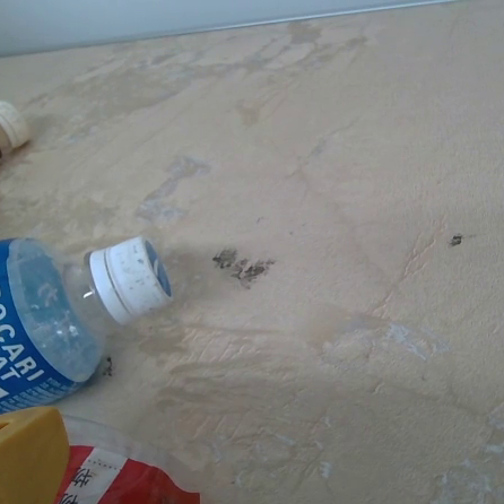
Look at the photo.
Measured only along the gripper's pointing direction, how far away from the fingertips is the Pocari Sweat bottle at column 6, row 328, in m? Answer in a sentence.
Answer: The fingertips would draw level with the Pocari Sweat bottle at column 6, row 328 after a forward move of 0.050 metres.
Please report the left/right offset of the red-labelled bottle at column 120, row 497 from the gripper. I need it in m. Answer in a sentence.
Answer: The sideways correction needed to align the end effector with the red-labelled bottle at column 120, row 497 is 0.040 metres left.
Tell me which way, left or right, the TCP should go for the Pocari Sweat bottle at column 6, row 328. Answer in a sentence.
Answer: To grasp the Pocari Sweat bottle at column 6, row 328, the jaws have to slide left.
